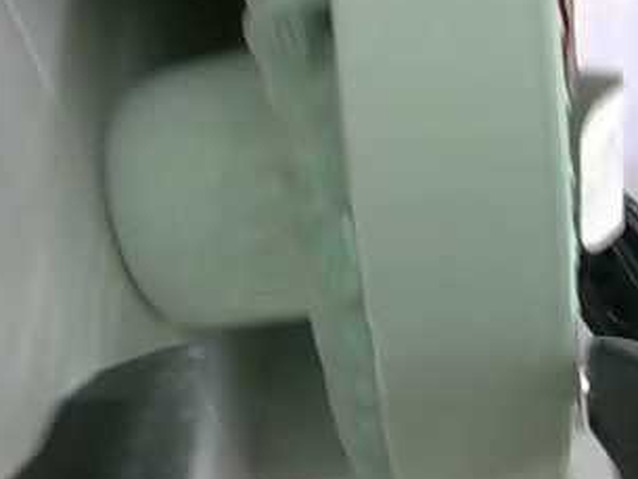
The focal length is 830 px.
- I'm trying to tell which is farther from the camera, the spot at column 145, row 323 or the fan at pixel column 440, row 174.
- the spot at column 145, row 323
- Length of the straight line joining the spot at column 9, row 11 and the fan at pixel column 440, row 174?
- 6.7 centimetres
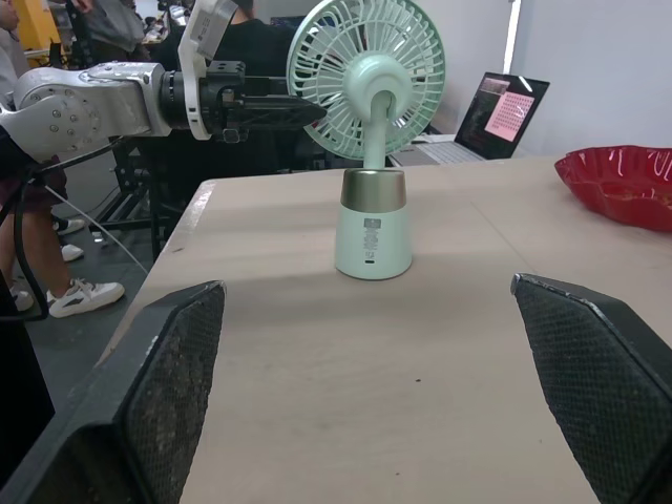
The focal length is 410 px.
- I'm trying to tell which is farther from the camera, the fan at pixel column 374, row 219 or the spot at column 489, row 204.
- the spot at column 489, row 204
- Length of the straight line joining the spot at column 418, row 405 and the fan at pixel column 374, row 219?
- 17.4 centimetres
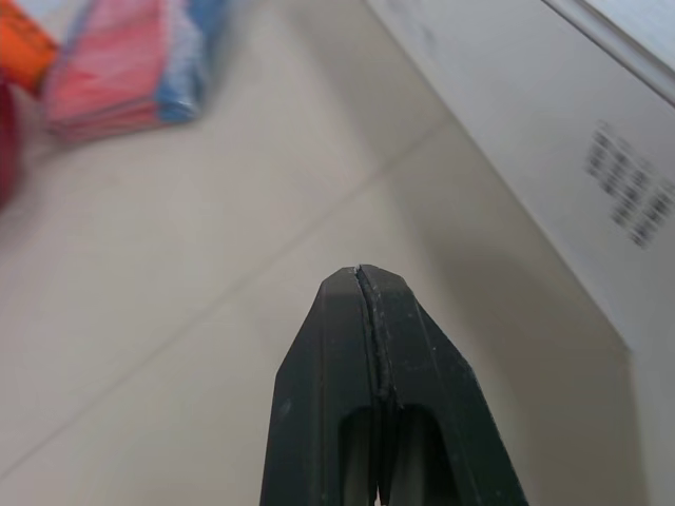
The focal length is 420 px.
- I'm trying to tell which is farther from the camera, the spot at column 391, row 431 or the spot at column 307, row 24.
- the spot at column 307, row 24
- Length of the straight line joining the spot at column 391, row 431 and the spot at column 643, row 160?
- 7.6 centimetres
